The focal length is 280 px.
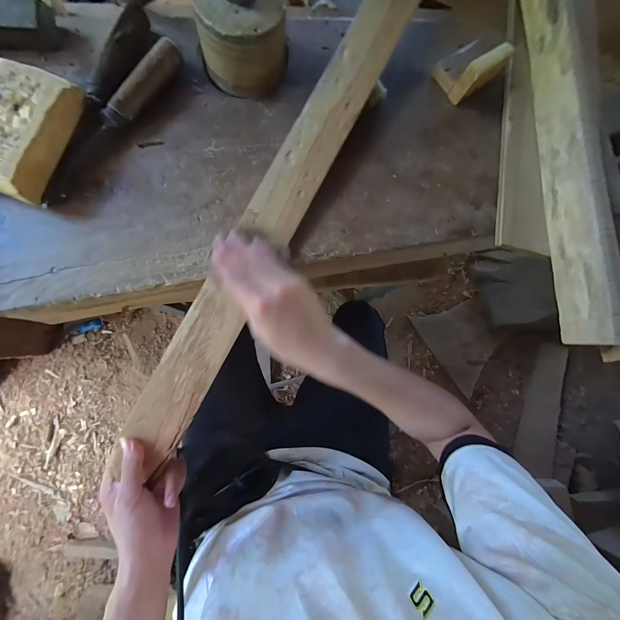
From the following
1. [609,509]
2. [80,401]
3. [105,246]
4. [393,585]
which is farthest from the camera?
[609,509]

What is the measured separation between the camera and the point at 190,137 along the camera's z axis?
34.0 cm

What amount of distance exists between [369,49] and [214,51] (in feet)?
0.626

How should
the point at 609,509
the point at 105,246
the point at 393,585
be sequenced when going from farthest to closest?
the point at 609,509
the point at 105,246
the point at 393,585

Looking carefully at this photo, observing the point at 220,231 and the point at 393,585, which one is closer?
the point at 393,585

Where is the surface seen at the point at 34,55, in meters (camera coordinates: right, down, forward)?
(-0.319, -0.295, 0.319)

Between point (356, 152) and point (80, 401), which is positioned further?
point (80, 401)

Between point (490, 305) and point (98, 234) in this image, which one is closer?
point (98, 234)

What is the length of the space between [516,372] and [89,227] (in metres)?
1.425

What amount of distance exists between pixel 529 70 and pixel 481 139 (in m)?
0.131

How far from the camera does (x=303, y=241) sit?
34.4cm

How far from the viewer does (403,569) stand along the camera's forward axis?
0.824 feet

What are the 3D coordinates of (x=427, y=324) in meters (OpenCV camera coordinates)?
(0.488, 0.061, 1.146)

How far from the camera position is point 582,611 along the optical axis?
0.175 m

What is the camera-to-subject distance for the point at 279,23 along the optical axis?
30.3 cm

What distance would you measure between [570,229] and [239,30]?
1.504 ft

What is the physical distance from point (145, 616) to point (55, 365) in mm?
1060

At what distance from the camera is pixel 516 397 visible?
3.727ft

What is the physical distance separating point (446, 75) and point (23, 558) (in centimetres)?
178.1

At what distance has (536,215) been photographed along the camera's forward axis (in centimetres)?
38.6

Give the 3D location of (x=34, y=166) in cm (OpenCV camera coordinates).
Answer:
(-28.3, -14.8, 28.3)

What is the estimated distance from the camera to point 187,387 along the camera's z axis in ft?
1.038

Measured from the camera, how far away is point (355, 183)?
0.365 meters
